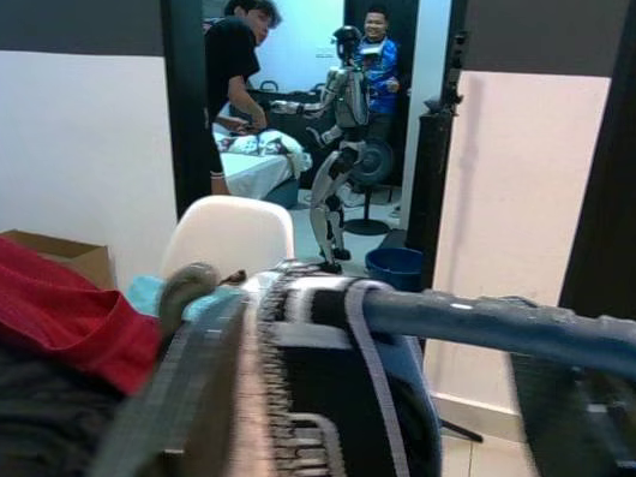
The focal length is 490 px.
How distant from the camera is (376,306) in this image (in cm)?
9.2

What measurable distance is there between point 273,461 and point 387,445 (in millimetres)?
23

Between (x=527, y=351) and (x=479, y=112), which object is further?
(x=479, y=112)

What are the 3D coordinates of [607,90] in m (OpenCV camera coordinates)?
(0.623, -0.318, 1.013)

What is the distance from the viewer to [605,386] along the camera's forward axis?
70 millimetres

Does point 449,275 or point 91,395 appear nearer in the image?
point 91,395

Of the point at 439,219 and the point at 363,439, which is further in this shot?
the point at 439,219

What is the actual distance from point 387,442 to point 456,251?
45.80 inches

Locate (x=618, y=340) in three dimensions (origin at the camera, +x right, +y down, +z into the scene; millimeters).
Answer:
(46, 16, 72)

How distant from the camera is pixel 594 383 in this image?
71 millimetres

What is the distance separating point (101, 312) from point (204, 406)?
0.285m

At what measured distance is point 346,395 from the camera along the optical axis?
9.1 centimetres

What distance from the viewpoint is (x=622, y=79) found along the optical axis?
3.265ft

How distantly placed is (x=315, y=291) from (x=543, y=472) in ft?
0.170

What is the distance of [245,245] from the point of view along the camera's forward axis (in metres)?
0.937

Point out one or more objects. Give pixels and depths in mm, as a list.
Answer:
- striped black cloth (321,428): 90 mm
- bar (538,332): 75 mm

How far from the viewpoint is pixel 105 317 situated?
341 millimetres

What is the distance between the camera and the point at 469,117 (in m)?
1.122
